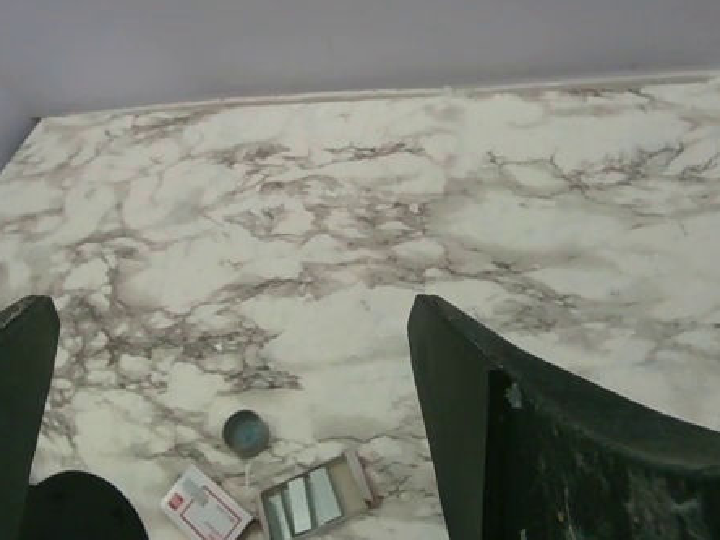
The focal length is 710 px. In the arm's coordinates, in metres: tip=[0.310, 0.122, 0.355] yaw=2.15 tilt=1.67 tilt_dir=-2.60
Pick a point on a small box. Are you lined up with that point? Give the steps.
Small box: pixel (201, 508)
Spot straight below the gripper: below the image
Error right in the image ≈ -0.176 m
Error up in the image ≈ 0.122 m
Image right, in the arm's axes = (cos(yaw), sin(yaw)) = (cos(2.15), sin(2.15)) = (-0.547, 0.837)
Image up, in the arm's axes = (-sin(yaw), cos(yaw)) = (-0.837, -0.547)
Move = error right · image right + error up · image up = -0.176 · (-0.547, 0.837) + 0.122 · (-0.837, -0.547) = (-0.006, -0.214) m
Target = tip + move = (0.310, 0.122) + (-0.006, -0.214) = (0.304, -0.092) m
Distance to move = √((-0.006)² + (-0.214)²) = 0.214 m
Lined up (within 0.02 m)? 0.214 ≥ 0.02, so no
